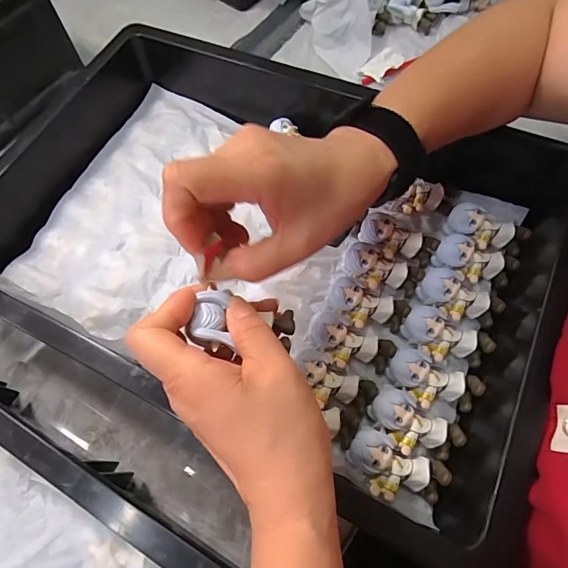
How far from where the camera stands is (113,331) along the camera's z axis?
31.2 centimetres

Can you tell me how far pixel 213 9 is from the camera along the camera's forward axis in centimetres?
51.8

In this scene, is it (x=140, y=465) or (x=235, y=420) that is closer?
(x=235, y=420)

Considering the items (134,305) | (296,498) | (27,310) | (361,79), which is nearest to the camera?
(296,498)

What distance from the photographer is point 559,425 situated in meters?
0.218

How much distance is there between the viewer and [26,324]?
9.48 inches

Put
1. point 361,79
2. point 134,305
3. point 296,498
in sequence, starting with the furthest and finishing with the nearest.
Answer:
point 361,79 → point 134,305 → point 296,498

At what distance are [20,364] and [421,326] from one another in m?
0.344

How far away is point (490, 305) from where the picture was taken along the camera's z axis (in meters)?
0.301

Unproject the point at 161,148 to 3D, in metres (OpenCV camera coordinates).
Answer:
(-0.129, -0.141, 0.390)

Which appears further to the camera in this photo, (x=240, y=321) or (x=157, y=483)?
(x=157, y=483)

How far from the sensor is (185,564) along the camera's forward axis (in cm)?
18.5

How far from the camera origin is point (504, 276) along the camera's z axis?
1.054ft

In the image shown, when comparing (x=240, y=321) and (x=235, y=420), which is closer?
(x=235, y=420)

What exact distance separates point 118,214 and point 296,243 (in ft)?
0.731

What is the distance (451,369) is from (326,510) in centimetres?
18.1

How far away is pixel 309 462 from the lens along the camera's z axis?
158 mm

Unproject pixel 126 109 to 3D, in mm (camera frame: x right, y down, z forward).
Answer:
(-179, -196, 420)

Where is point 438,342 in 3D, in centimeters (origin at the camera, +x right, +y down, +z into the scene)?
(11.3, 4.4, 28.8)

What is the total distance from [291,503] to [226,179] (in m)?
0.141

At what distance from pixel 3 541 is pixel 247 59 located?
427 mm

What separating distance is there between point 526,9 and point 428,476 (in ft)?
1.010

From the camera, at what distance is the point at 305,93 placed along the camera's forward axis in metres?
0.379
